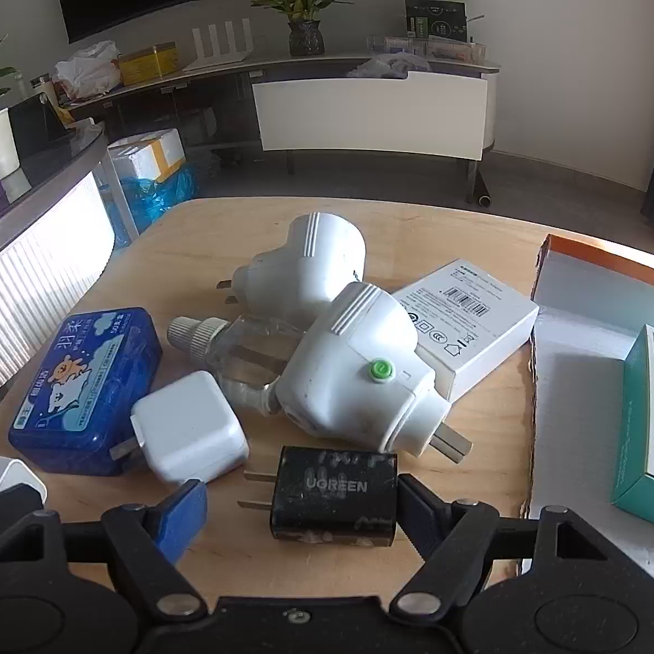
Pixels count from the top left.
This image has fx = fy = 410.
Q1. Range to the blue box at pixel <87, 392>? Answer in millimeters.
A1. About 170 mm.

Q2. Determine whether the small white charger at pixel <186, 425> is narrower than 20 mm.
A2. nope

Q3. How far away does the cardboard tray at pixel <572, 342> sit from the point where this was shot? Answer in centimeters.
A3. It's 19.4 cm away.

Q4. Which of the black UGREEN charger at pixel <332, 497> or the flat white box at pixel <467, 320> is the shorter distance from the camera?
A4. The black UGREEN charger is closest.

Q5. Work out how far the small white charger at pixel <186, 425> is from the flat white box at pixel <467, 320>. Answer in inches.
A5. Just about 5.3 in.

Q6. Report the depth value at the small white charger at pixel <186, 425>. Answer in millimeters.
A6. It's 158 mm away.

